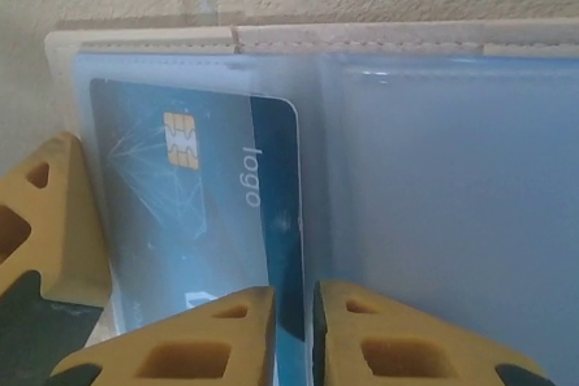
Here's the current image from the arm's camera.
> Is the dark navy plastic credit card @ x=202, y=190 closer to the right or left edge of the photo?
left
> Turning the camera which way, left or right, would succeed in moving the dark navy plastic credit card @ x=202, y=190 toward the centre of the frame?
left
